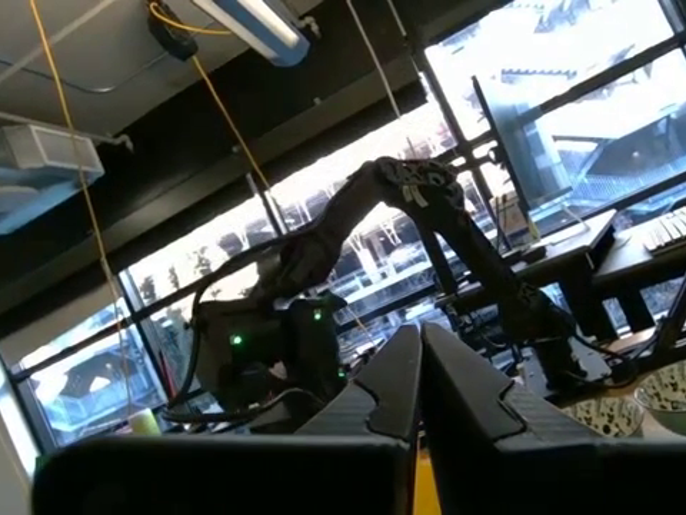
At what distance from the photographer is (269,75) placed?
3362 millimetres

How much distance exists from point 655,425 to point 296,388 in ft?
1.39

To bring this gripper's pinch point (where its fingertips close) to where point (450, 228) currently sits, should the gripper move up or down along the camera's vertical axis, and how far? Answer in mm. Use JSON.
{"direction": "up", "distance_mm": 62}

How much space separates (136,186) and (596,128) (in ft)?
11.01

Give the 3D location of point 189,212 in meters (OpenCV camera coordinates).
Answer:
(-1.184, -0.349, 3.693)

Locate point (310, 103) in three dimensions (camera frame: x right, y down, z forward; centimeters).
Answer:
(-22.0, -108.1, 329.1)

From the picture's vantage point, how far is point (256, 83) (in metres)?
3.39

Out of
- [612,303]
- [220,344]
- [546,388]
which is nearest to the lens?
[220,344]

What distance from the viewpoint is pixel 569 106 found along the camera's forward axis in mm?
2932

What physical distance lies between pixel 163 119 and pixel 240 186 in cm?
78.5

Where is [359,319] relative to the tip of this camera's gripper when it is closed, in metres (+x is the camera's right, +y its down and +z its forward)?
(0.108, 0.437, 3.292)

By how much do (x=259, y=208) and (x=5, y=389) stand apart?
8.860 feet

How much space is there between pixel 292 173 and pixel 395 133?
0.81m

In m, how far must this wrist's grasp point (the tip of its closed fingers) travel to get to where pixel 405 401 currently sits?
0.04

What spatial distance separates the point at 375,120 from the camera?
10.729ft

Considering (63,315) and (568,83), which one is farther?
(63,315)

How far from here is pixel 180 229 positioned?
3.72 metres

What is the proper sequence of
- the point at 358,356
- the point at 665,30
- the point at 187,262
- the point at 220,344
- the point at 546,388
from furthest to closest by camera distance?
the point at 187,262, the point at 665,30, the point at 358,356, the point at 546,388, the point at 220,344

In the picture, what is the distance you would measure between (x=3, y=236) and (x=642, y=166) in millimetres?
4864

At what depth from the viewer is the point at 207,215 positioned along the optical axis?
365.7 cm

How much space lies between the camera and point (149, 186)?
366.4 cm

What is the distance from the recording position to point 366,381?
0.241 feet

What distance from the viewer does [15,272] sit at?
398.2cm

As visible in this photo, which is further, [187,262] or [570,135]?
[187,262]

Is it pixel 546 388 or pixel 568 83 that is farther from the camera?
pixel 568 83

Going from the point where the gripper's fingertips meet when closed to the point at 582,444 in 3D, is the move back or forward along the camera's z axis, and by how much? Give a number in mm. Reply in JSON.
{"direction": "back", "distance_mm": 73}

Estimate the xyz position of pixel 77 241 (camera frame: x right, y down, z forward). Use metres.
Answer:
(-2.085, -0.129, 3.803)
